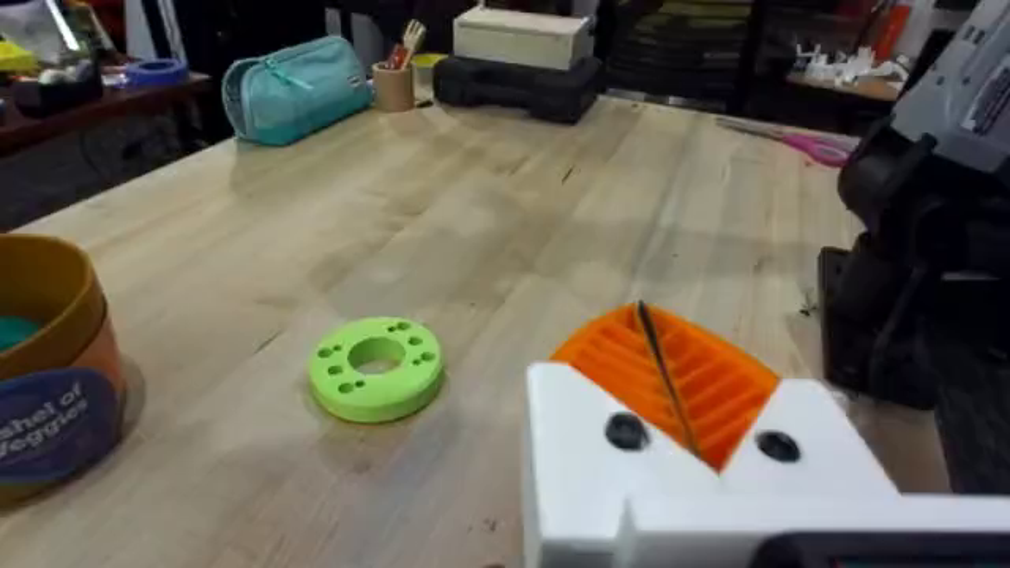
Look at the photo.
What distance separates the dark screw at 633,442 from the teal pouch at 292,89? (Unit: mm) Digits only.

735

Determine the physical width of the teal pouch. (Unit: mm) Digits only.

111

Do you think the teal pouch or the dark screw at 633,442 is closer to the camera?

dark screw

